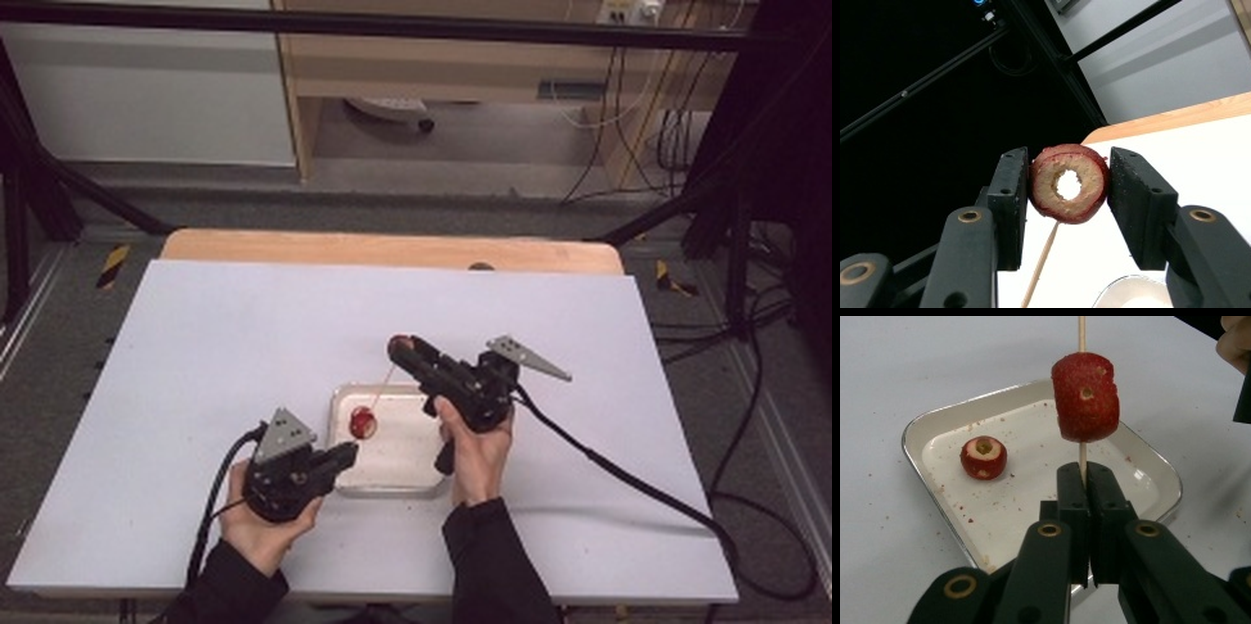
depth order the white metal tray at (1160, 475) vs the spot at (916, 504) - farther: the white metal tray at (1160, 475)
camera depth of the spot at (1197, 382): 32.6 cm
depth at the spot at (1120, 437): 22.3 cm
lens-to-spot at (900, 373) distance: 24.7 cm
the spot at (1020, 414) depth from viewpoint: 23.3 cm
